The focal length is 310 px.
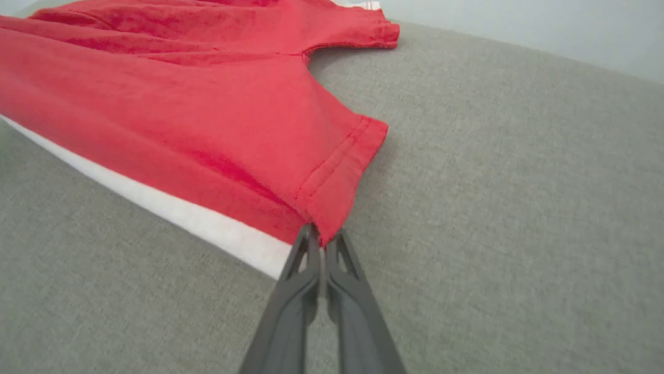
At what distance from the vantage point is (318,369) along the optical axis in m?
0.140

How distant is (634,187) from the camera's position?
189mm

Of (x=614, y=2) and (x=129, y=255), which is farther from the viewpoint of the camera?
(x=614, y=2)

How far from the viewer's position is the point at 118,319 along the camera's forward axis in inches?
6.20

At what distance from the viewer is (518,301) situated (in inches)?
5.95

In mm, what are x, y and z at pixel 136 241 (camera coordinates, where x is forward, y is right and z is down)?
(179, -119, 33)

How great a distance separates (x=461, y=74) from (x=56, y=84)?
308mm

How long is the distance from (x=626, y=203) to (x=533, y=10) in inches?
13.18

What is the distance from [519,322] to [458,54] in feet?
0.775

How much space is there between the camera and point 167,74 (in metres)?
0.217

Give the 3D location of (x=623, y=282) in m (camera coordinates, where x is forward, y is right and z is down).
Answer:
(0.154, 0.151, 0.050)

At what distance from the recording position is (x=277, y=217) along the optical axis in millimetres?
155

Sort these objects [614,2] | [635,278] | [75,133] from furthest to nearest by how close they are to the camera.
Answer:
[614,2]
[75,133]
[635,278]

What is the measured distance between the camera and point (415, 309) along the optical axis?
151mm

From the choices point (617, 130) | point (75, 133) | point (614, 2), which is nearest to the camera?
point (75, 133)

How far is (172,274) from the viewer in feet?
0.547

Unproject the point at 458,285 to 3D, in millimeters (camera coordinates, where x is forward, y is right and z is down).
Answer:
(156, 65, 51)

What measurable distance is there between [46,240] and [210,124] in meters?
0.133

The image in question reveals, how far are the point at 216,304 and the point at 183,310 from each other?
0.060ft

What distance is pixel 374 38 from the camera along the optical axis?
28.5cm

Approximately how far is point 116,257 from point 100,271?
0.037 ft

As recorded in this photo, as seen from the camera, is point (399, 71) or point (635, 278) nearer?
point (635, 278)

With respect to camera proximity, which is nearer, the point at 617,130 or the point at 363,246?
the point at 363,246
